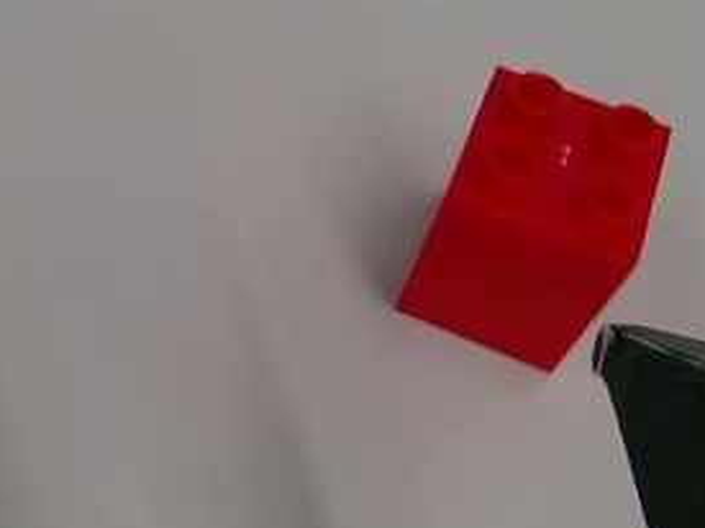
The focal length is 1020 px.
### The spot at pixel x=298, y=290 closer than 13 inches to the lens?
yep

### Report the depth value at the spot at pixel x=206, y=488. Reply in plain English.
Approximately 6.3 inches.

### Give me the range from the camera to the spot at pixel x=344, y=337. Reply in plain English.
It's about 7.2 inches away.

